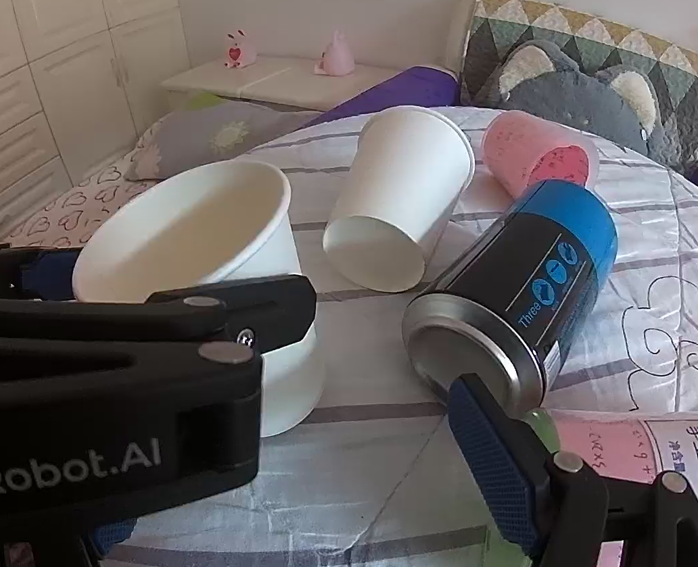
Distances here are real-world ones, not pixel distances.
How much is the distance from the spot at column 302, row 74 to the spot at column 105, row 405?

138.5 cm or so.

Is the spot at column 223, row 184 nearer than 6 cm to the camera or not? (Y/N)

N

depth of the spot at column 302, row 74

I'd say 123.3 cm.

